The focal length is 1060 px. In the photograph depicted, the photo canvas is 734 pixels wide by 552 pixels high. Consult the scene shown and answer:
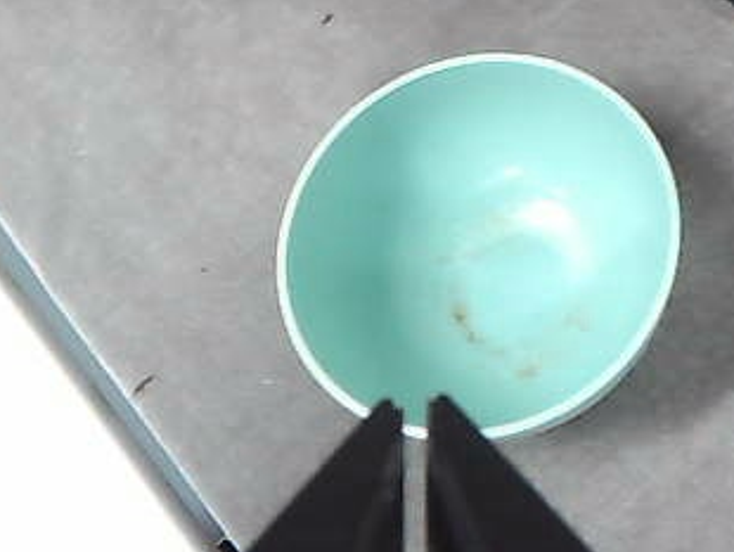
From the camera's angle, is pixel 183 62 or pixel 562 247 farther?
pixel 183 62

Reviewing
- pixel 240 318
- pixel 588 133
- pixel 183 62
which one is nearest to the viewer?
pixel 588 133

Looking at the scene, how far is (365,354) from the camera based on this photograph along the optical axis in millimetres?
337

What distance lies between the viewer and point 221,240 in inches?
15.79

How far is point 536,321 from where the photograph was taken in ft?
1.14

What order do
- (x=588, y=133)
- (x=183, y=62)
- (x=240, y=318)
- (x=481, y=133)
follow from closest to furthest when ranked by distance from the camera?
(x=588, y=133)
(x=481, y=133)
(x=240, y=318)
(x=183, y=62)

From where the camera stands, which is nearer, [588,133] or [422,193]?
[588,133]

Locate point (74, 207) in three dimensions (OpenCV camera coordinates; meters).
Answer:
(-0.116, -0.028, 0.429)

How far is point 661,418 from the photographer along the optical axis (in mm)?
325

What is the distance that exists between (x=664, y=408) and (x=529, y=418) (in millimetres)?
64

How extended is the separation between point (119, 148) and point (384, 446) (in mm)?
345

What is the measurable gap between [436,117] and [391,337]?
74 millimetres

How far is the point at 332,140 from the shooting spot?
337mm

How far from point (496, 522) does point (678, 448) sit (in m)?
0.24

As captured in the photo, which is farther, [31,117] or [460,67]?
[31,117]

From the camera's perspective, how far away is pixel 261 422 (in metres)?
0.37

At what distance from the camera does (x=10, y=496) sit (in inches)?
15.48

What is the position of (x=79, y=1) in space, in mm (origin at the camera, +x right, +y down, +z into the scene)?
(-127, -121, 468)

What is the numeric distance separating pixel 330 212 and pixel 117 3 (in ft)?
0.59

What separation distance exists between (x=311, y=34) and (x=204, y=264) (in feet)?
0.33

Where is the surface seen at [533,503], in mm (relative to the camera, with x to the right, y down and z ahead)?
(15, 20, 96)

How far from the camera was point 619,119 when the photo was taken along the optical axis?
0.31 meters

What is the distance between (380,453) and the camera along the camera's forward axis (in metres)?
0.11
